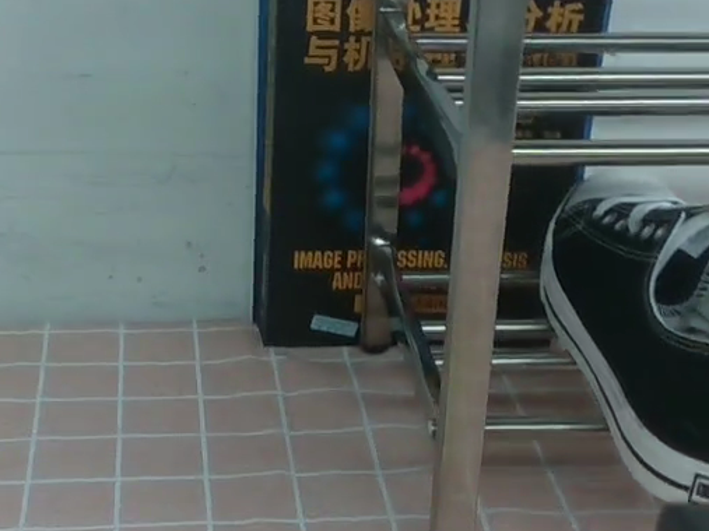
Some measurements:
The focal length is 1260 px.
1. Depth to the black book @ x=326, y=119, please.
(a) 9.6in (b) 5.4in (c) 30.0in (d) 16.9in
c
2. Camera-wise, pixel x=474, y=41 or pixel x=13, y=394, which is closer?
(a) pixel x=474, y=41 (b) pixel x=13, y=394
a
3. Need the closer of pixel x=56, y=526 and pixel x=285, y=268 to the camera.
(a) pixel x=285, y=268 (b) pixel x=56, y=526
b
4. Find the depth of pixel x=656, y=173.
(a) 17.5in (b) 31.2in
b
5. Please compute the straight-line distance between pixel x=13, y=394 and the black book @ x=326, y=119.
(a) 9.9in (b) 19.9in (c) 2.5in (d) 4.9in
a
6. Quick check: how far is pixel x=285, y=268 from pixel x=56, y=526?
(a) 9.3in (b) 62.1in (c) 33.0in (d) 17.5in
a
7. I'm wondering how far pixel x=474, y=41 is from pixel x=217, y=477.
(a) 17.4in (b) 11.8in
b
8. Depth of pixel x=318, y=77 from the viewer?
(a) 29.6in (b) 48.1in
a
